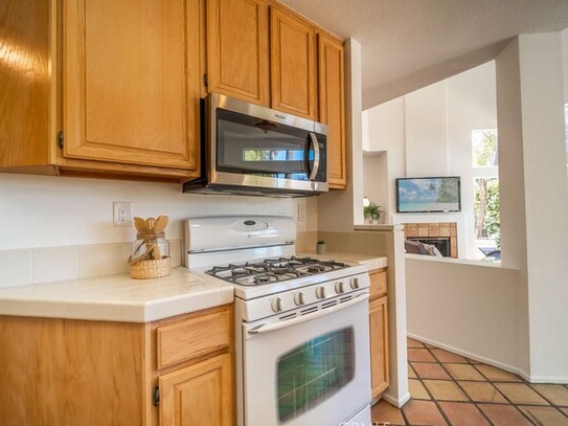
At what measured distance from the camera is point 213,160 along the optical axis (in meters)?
1.25

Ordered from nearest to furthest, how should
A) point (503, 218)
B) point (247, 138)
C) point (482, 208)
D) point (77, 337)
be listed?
point (77, 337), point (247, 138), point (503, 218), point (482, 208)

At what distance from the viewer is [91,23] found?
1.02 meters

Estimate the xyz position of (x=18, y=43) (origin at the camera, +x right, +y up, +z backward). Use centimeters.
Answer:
(-92, 59, -99)

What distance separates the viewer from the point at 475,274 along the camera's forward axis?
2.22 m

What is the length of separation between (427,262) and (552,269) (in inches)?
33.5

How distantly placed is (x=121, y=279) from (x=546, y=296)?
2.61m

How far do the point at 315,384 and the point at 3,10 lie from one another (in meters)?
1.89

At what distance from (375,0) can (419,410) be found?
2409 millimetres

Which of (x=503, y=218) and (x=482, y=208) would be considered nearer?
(x=503, y=218)

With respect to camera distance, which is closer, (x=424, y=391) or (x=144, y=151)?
(x=144, y=151)

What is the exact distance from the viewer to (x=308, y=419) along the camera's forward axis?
1.20 metres

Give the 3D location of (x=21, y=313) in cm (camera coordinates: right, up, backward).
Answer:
(-84, -32, -92)

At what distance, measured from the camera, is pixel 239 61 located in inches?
56.1

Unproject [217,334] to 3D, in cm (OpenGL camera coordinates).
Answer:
(-24, -44, -103)

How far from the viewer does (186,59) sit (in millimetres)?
1252

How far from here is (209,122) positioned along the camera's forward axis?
124 centimetres

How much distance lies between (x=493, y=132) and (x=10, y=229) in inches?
297

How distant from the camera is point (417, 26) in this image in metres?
1.83

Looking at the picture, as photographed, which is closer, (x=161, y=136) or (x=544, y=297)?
(x=161, y=136)

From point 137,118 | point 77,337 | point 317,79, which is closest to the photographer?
point 77,337

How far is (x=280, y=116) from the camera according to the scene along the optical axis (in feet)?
4.80

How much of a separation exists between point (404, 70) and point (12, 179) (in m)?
2.71
